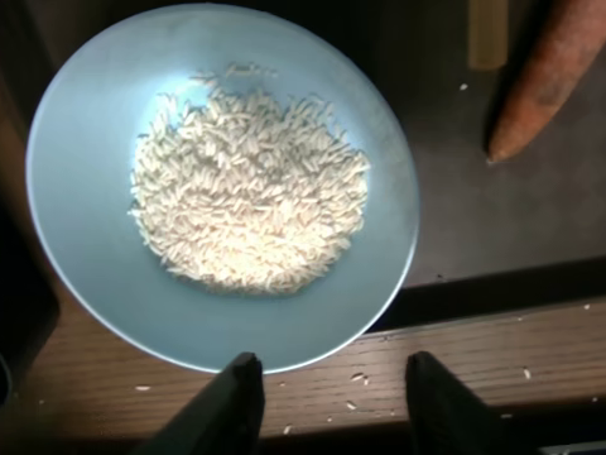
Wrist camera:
### Should the TCP slide left or right to align with the light-blue bowl at x=193, y=326?
Left.

### Which horizontal and vertical shift centers the end effector on the carrot at x=583, y=20 in cm? Round it.
8 centimetres to the right, then 7 centimetres up.

### Along the approach direction, how far is the light-blue bowl at x=193, y=326 past the fingertips in cm? Round it.
5 centimetres.

### How far ahead of the fingertips, along the approach axis, is the carrot at x=583, y=20 in cm? Round it.
7 centimetres.

